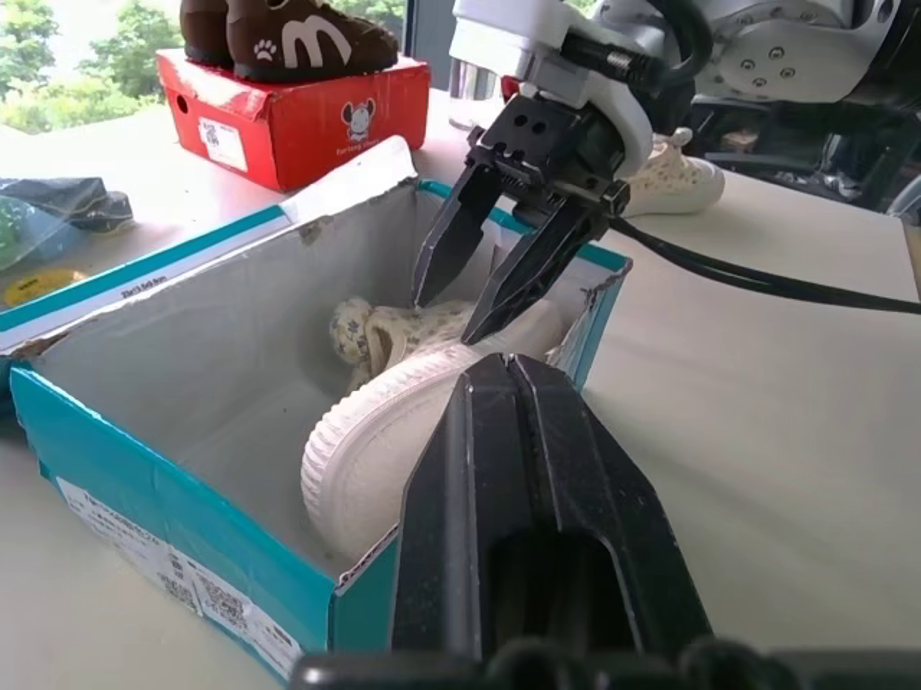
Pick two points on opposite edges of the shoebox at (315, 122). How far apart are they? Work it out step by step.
Actual size ≈ 23.8 cm
Opposite edges: (174, 118), (424, 126)
Size in pixels = sqrt((424 - 174)^2 + (126 - 118)^2) = 250 px
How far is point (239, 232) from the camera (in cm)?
28.3
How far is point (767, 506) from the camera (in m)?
0.269
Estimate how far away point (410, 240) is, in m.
0.311
